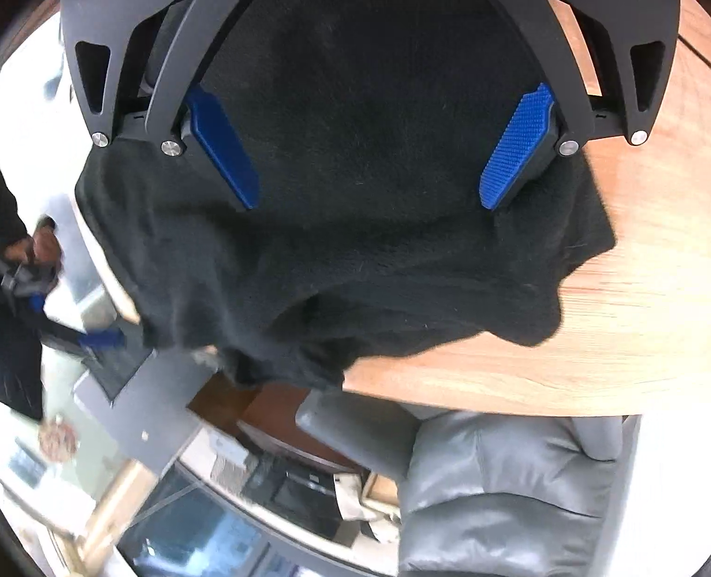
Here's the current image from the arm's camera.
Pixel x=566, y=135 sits 0.06 meters from the camera.
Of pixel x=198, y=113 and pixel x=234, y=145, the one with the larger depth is pixel x=234, y=145.
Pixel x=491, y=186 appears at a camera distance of 0.11 meters.
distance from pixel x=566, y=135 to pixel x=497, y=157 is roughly 0.04 meters
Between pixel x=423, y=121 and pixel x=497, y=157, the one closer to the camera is pixel x=497, y=157.
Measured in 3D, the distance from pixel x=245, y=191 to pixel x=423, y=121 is 0.09 meters.
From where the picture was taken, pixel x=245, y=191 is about 0.10 meters away.
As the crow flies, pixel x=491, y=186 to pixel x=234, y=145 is 0.10 meters.
